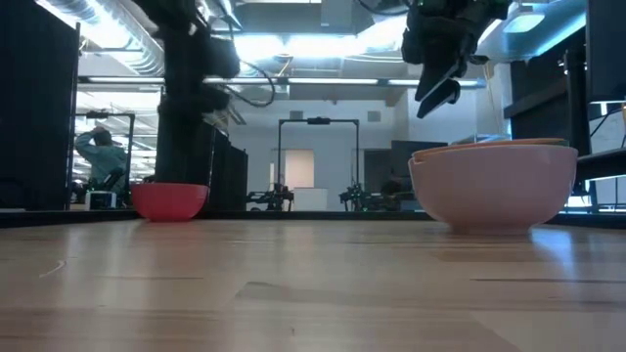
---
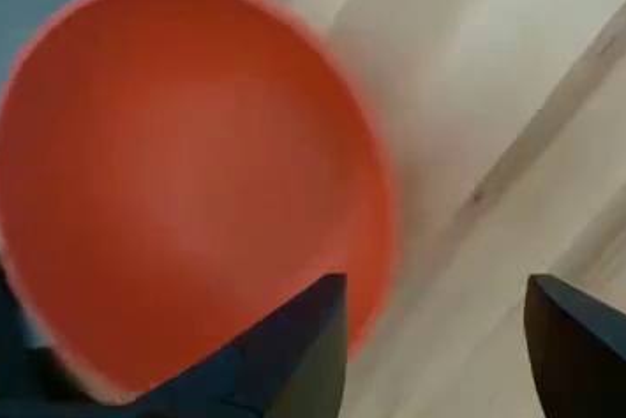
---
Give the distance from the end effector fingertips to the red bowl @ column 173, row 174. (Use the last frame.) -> ~200 millimetres
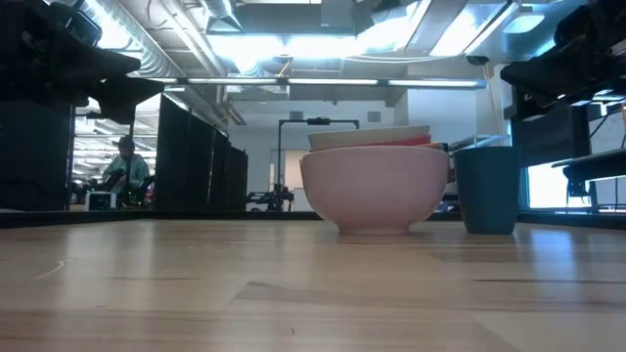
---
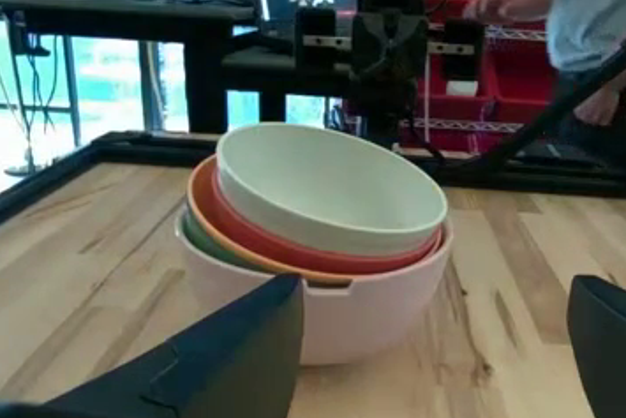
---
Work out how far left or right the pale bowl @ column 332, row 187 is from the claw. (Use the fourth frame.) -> left: 46 millimetres
